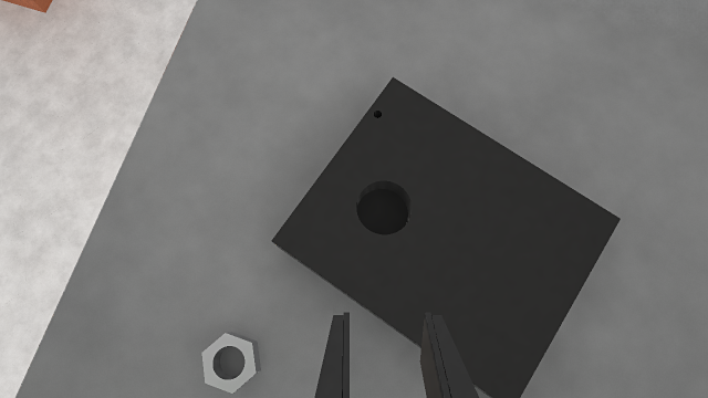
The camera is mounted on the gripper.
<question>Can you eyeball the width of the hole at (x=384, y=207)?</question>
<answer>about 4 cm</answer>
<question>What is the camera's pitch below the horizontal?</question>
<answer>about 76°</answer>
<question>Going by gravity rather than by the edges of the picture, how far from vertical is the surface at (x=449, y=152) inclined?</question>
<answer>about 90°</answer>
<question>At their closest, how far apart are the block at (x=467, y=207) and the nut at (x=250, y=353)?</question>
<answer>about 7 cm</answer>
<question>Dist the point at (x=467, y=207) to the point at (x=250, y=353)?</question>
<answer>about 20 cm</answer>
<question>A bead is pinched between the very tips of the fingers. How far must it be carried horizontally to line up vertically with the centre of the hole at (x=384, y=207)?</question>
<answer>about 9 cm</answer>
